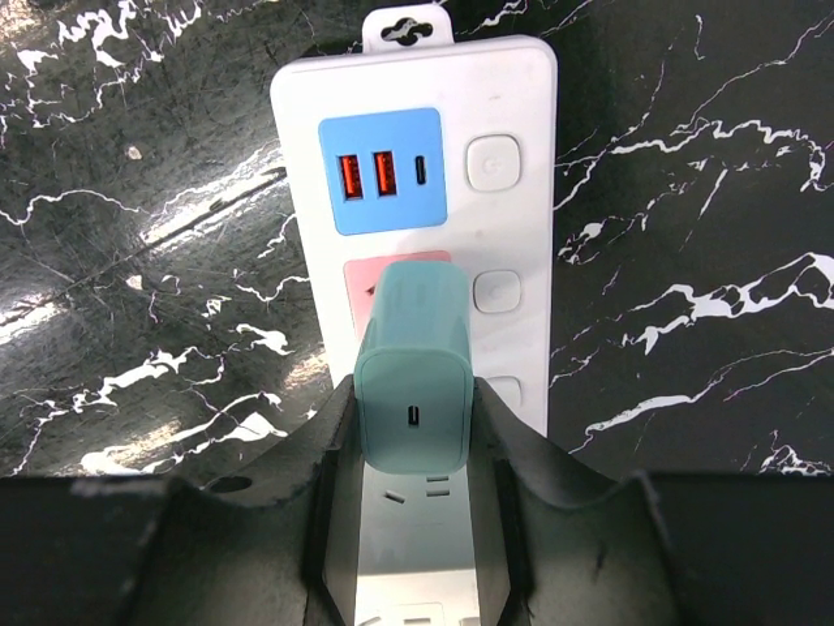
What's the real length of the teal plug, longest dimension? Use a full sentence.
Taking its longest dimension, the teal plug measures about 5.8 centimetres.

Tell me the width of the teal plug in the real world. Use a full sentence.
Measured across, the teal plug comes to 2.6 centimetres.

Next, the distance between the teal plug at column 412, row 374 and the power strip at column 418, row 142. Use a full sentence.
A string stretched from the teal plug at column 412, row 374 to the power strip at column 418, row 142 would measure 6.7 centimetres.

